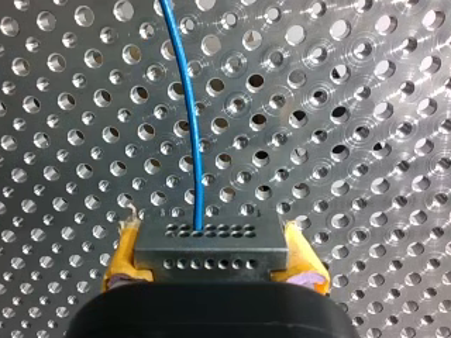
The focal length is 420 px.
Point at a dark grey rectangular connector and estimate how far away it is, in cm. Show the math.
Location: (231, 252)
Opposite edges: (136, 248), (286, 248)
Apparent size = 286 - 136 = 150 px
Actual size ≈ 3.9 cm
Depth = focal length × actual size / apparent size = 420 × 3.9 / 150 = 10.9 cm
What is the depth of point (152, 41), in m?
0.209
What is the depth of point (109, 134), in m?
0.235
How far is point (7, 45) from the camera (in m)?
0.218
